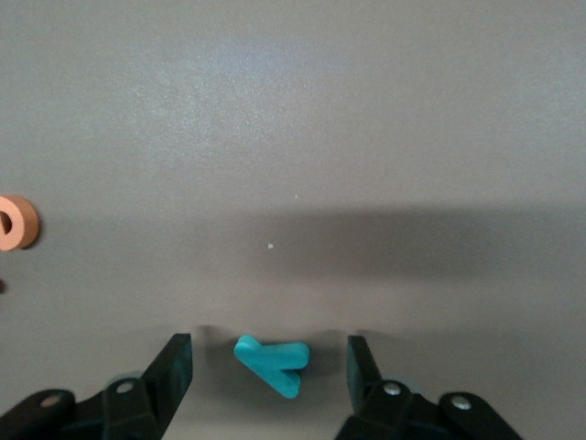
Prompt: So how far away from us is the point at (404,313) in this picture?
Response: Looks like 15.7 centimetres.

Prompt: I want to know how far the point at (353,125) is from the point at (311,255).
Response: Around 5.9 centimetres.

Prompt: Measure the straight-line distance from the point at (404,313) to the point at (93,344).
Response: Best guess: 14.8 centimetres.

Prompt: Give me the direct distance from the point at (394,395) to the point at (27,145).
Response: roughly 18.3 centimetres

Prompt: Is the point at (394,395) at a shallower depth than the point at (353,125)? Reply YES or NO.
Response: YES

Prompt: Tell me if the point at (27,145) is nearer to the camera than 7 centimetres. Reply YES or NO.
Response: NO

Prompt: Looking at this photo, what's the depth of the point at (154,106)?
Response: The depth is 15.4 centimetres.

